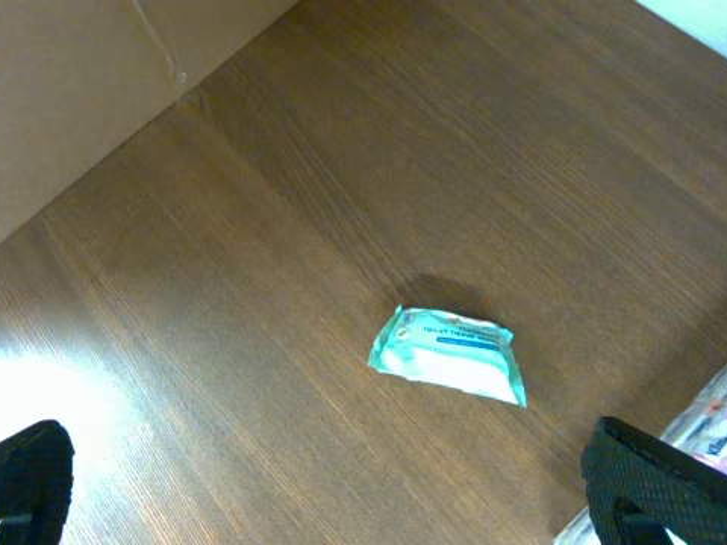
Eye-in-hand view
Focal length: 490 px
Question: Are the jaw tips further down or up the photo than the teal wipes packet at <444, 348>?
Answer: In the photo, the jaw tips appear further down.

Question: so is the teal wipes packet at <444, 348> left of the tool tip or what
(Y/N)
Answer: N

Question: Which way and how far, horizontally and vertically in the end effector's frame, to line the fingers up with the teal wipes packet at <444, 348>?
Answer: To line the gripper up with the teal wipes packet at <444, 348> in its own frame, it should move 3.0 inches right and 6.0 inches down.

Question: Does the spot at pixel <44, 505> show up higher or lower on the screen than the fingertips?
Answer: In the photo, the spot at pixel <44, 505> appears lower than the fingertips.

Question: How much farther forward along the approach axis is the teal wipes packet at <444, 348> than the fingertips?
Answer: The forward offset of the teal wipes packet at <444, 348> from the gripper's fingertips along the tool axis is 9.9 inches.

